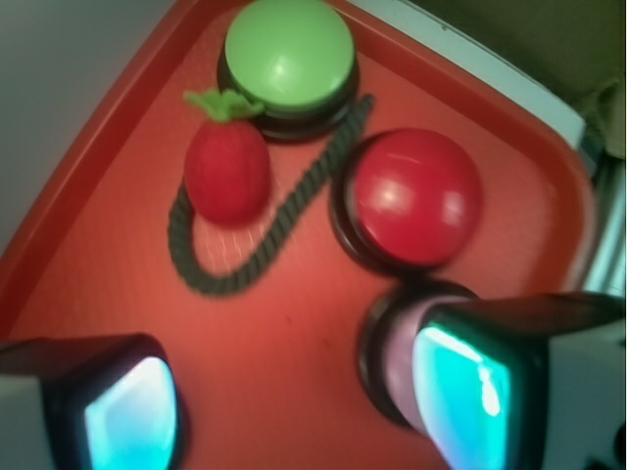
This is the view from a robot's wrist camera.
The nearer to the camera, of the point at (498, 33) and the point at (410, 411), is the point at (410, 411).
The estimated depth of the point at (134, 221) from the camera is 19.0 cm.
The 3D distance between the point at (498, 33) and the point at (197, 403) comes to 31.7 cm.
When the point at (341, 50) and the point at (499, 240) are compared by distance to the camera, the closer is the point at (341, 50).
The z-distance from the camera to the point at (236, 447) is 17.9 cm.
